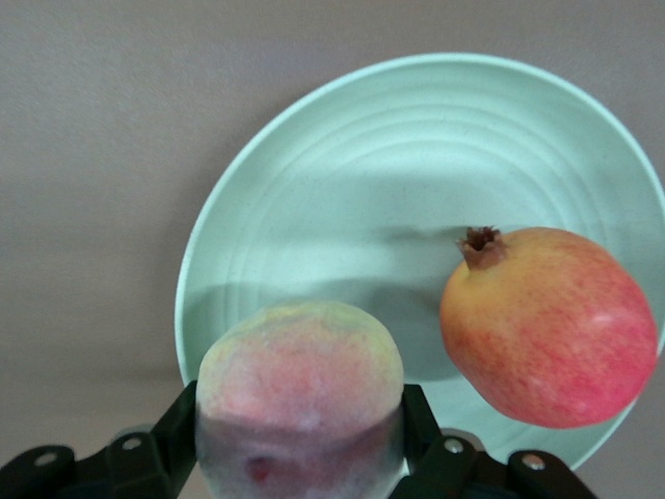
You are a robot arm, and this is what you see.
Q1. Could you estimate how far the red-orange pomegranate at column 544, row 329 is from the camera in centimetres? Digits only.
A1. 13.6

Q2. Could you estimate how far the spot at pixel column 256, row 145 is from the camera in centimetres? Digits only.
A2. 15.0

